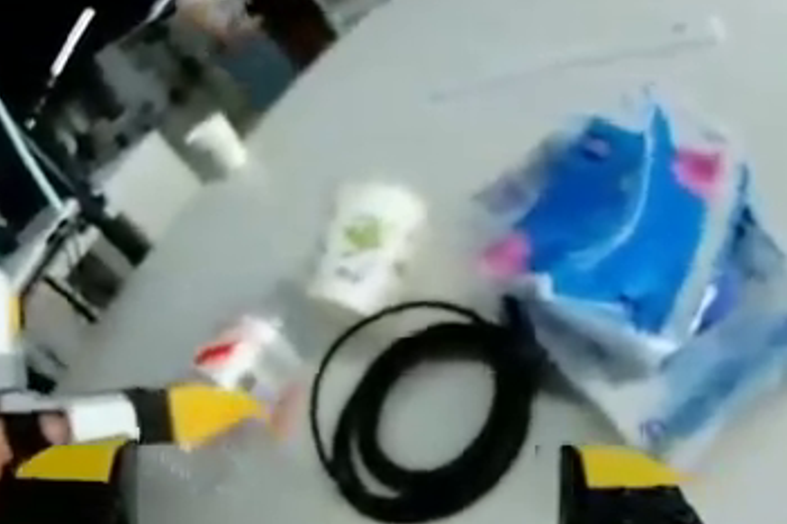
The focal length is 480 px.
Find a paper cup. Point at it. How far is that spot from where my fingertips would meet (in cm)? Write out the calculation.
Where the fingertips would meet: at (383, 433), depth ≈ 12.8 cm
Paper cup: at (372, 239), depth ≈ 27.5 cm
Ahead = object depth − fingertip depth = 27.5 − 12.8 = 14.7 cm
Right of the fingertips ≈ 0.5 cm
Down from the fingertips ≈ -5.5 cm
Total distance = √(ahead² + right² + down²) = √(14.7² + 0.5² + (-5.5)²) = 15.7 cm
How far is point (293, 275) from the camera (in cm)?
40.3
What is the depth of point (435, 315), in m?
0.274
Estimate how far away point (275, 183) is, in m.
0.589
